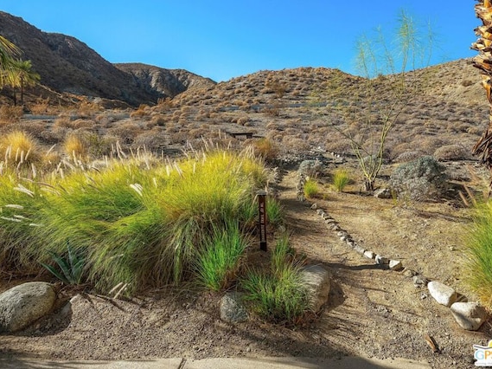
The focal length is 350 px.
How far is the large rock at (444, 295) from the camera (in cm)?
307.2
